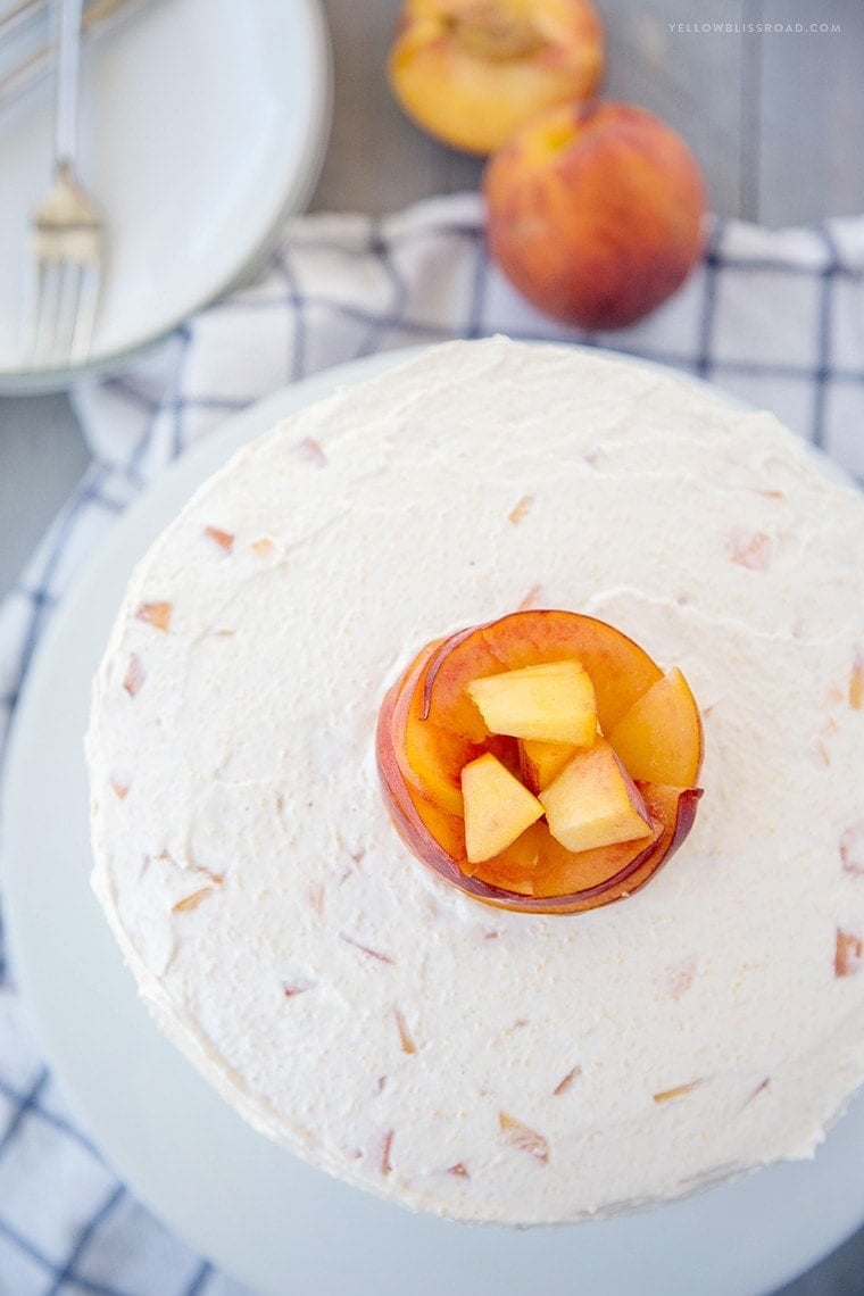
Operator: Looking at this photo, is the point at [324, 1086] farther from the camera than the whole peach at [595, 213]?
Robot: No.
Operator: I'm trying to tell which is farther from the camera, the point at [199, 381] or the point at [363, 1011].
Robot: The point at [199, 381].
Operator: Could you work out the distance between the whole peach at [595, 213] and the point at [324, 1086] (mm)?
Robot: 278mm.
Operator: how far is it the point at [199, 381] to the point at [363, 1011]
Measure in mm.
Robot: 232mm.
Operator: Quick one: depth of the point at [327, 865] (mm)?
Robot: 484mm.
